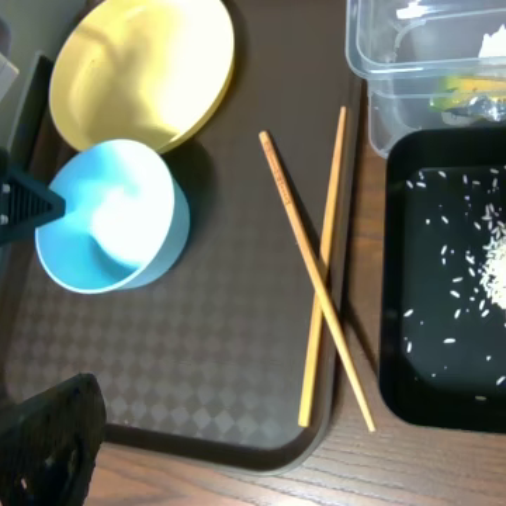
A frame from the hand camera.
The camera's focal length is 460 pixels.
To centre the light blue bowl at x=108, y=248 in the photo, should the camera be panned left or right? left
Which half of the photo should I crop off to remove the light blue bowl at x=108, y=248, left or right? left
